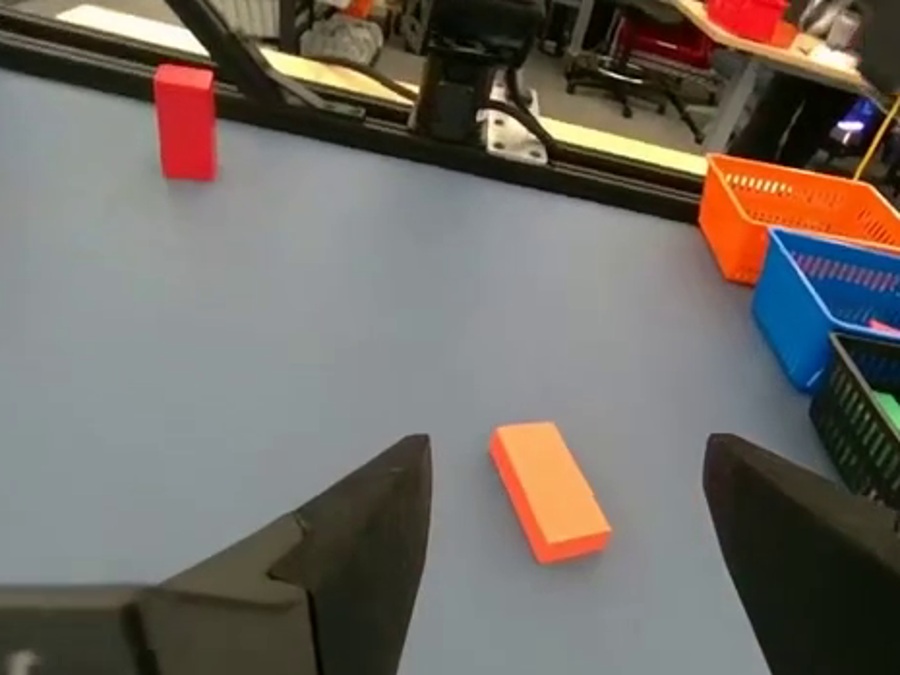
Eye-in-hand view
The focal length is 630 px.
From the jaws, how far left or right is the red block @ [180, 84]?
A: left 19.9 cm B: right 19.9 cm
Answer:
A
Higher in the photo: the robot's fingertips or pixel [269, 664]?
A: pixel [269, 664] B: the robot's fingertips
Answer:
B
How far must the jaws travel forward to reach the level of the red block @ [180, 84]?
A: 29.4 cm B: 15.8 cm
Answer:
A
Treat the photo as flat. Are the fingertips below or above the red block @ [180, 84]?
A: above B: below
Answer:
B
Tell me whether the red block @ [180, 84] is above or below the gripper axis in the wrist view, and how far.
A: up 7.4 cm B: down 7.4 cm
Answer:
A
